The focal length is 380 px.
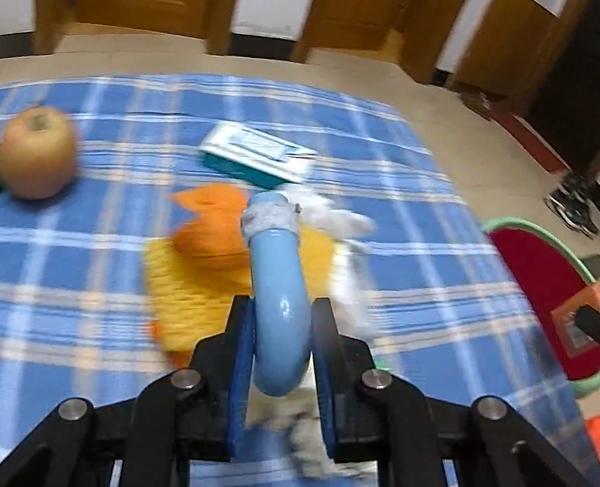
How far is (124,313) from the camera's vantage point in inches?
8.12

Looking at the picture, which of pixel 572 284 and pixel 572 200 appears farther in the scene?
pixel 572 200

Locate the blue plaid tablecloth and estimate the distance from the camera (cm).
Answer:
(16, 357), 16.3 cm

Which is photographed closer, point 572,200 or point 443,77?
point 572,200

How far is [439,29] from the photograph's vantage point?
77.83 inches

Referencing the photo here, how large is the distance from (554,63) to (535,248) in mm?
2774

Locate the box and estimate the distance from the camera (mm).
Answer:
(569, 327), 239 mm

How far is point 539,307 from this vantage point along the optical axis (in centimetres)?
47.8

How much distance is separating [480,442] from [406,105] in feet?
6.79

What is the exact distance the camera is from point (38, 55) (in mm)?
1305

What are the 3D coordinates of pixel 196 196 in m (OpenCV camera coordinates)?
(-0.061, -0.027, 0.214)

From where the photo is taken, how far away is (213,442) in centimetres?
6.3

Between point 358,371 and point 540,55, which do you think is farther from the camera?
point 540,55

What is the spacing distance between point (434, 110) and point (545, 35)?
1.29m

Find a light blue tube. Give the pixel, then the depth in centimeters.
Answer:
(276, 271), 11.9 centimeters

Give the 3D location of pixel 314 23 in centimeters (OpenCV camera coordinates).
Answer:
(8.5, -113.7, 171.2)

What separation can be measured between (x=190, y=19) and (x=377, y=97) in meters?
1.09

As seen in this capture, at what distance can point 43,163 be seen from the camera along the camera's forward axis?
206 mm

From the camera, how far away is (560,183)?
1.95 metres

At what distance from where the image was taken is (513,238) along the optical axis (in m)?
0.44

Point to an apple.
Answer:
[38, 152]
